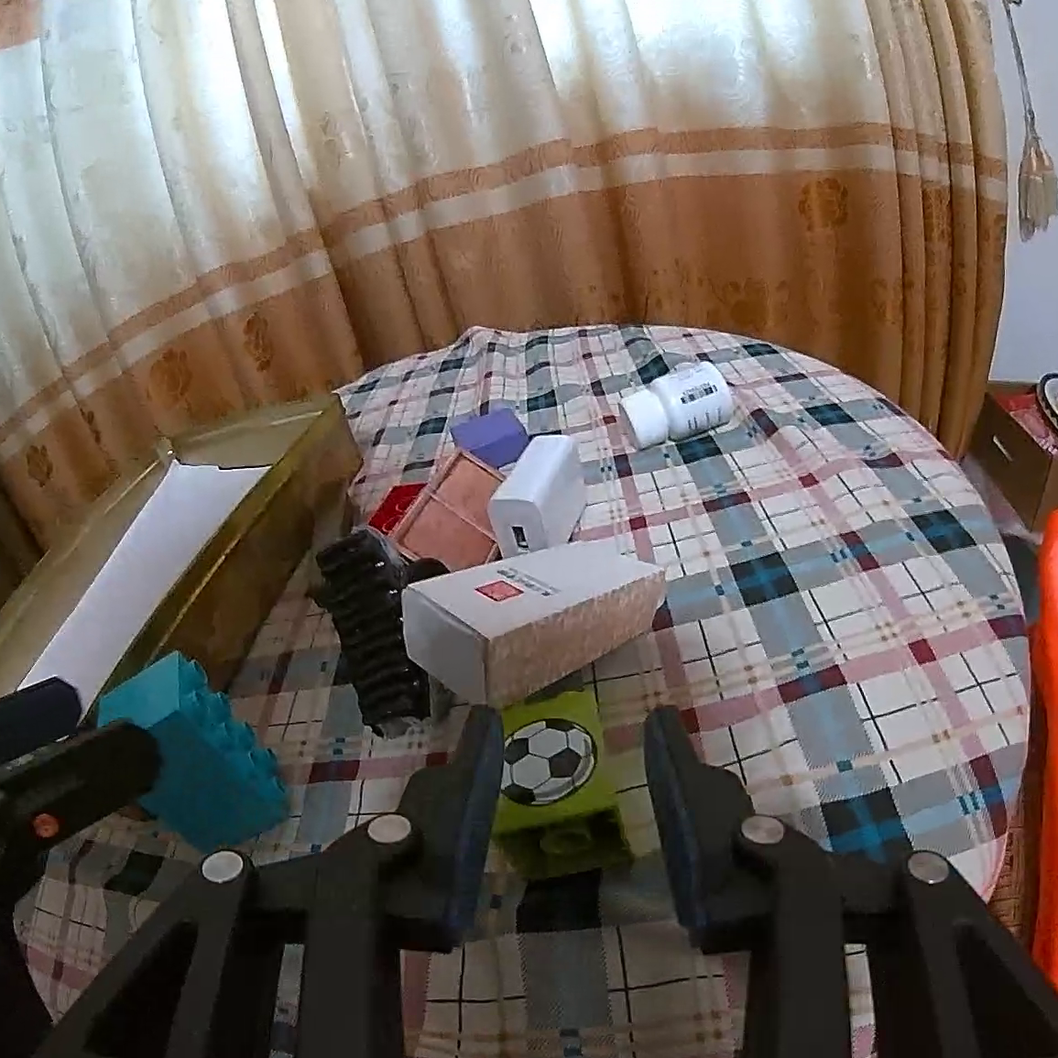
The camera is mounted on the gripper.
1. Okay, and how long is the white box at (499, 629)?
1: 128mm
2: 192mm
3: 287mm
4: 85mm
4
2. From the camera, how far is the white box at (499, 629)?
1: 264mm
2: 141mm
3: 920mm
4: 493mm
2
